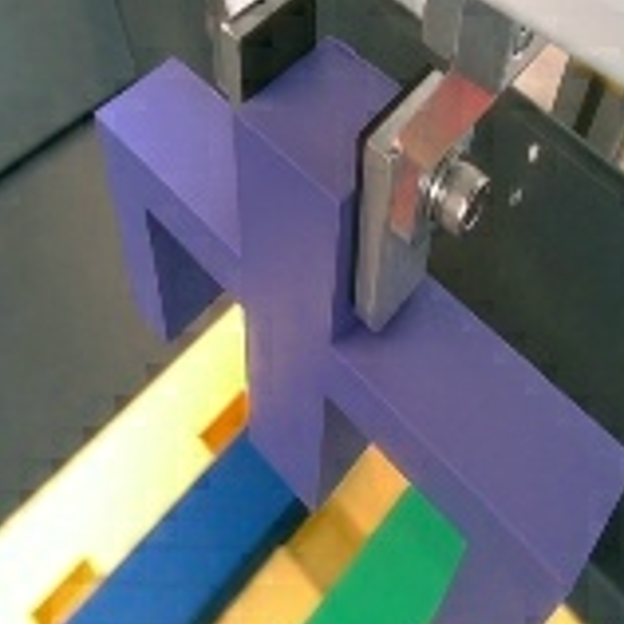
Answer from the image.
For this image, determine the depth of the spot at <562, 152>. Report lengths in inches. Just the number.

11.6

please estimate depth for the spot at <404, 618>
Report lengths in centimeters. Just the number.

25.6

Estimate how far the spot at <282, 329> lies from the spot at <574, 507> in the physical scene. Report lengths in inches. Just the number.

3.0

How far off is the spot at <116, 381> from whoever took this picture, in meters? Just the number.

0.394

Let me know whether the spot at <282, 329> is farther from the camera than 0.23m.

Nope

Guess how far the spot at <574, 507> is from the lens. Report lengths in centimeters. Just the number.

13.2

